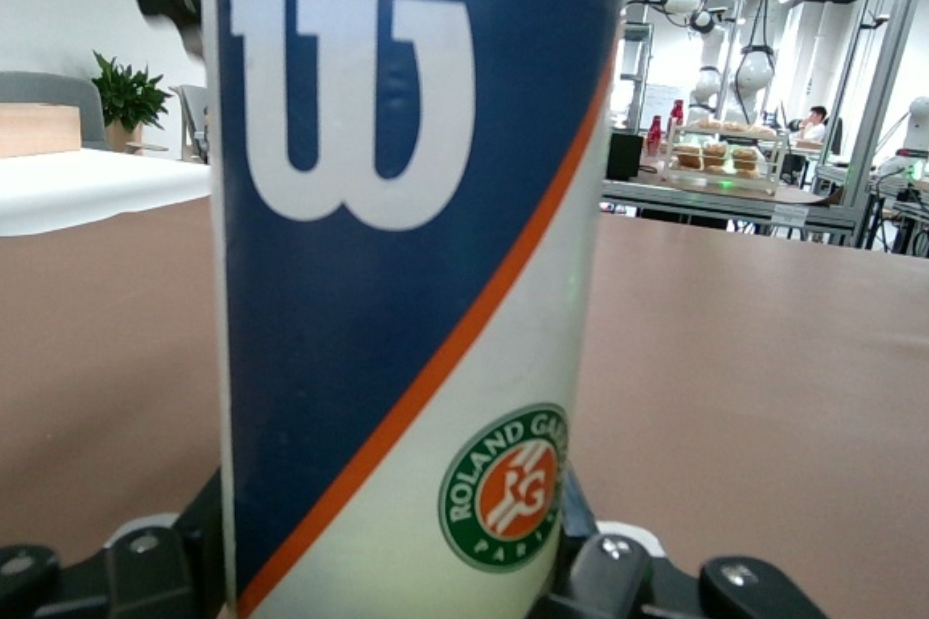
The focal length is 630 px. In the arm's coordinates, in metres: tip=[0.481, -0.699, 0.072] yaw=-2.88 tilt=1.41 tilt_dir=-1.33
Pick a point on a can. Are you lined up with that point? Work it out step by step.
Can: at (409, 28)
Spot straight below the gripper: below the image
Error right in the image ≈ -0.003 m
Error up in the image ≈ -0.071 m, after correcting for the viewing angle (in raw pixels, the point is above the landing spot)
Image right, in the arm's axes = (cos(yaw), sin(yaw)) = (cos(-2.88), sin(-2.88)) = (-0.966, -0.259)
Image up, in the arm's axes = (-sin(yaw), cos(yaw)) = (0.259, -0.966)
Move = error right × image right + error up × image up = -0.003 × (-0.966, -0.259) + (-0.071) × (0.259, -0.966) = (-0.015, 0.069) m
Goal = tip + move = (0.481, -0.699) + (-0.015, 0.069) = (0.466, -0.630) m
Length of the move = √((-0.015)² + 0.069²) = 0.071 m
Lined up (within 0.02 m)? 0.071 ≥ 0.02, so no
